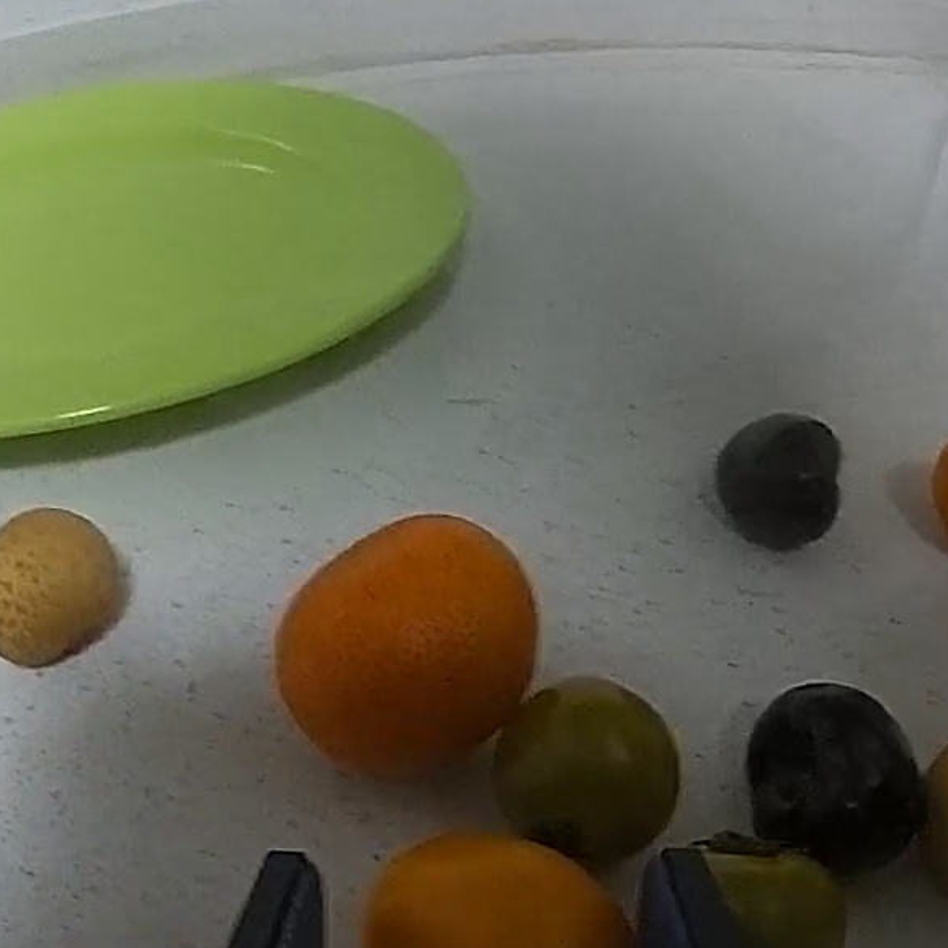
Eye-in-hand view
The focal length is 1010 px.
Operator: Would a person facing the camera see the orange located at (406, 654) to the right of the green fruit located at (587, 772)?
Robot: Yes
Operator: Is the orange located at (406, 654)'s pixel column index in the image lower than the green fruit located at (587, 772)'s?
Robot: Yes
